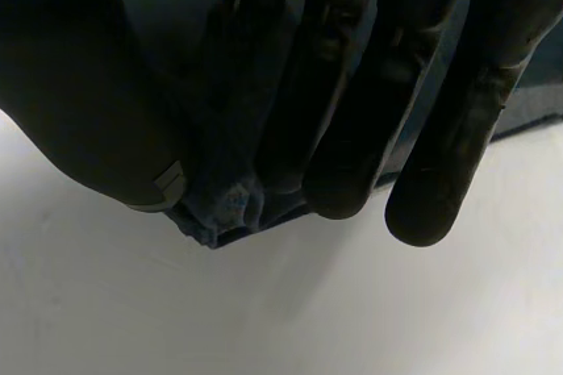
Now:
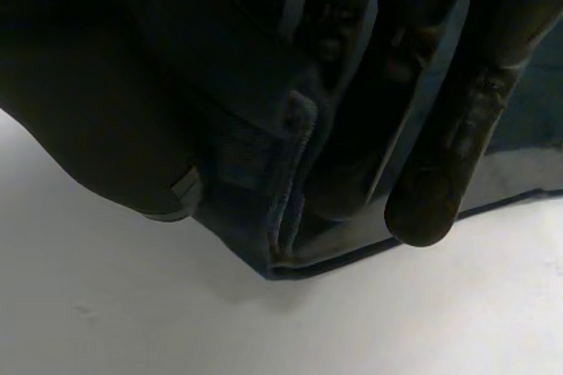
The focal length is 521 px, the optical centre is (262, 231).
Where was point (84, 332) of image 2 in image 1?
[144, 274]
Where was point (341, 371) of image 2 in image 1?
[373, 307]
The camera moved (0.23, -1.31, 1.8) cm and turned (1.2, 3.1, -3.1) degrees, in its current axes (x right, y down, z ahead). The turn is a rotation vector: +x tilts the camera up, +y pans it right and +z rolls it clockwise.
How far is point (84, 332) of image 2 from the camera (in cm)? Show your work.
Match in image 1: (144, 274)
Lens distortion: small
With the camera's turn undone = (144, 274) rotated by (-1.2, -3.1, 3.1) degrees = (111, 278)
Disparity in y = 278 − 332 = -54 px
Pixels from centre = 278 − 231 = 47 px
Depth = (focal length × move down − pixels from centre × move ahead) / disparity = (521 × (-1.31) − 47 × 1.8) / (-54) = (-682.51 − 84.6) / (-54) = -767.11 / (-54) = 14.2 cm
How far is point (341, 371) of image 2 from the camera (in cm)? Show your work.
Match in image 1: (373, 307)
Lens distortion: small
With the camera's turn undone = (373, 307) rotated by (-1.2, -3.1, 3.1) degrees = (340, 322)
Disparity in y = 322 − 371 = -49 px
Pixels from centre = 322 − 231 = 91 px
Depth = (focal length × move down − pixels from centre × move ahead) / disparity = (521 × (-1.31) − 91 × 1.8) / (-49) = (-682.51 − 163.8) / (-49) = -846.31 / (-49) = 17.3 cm
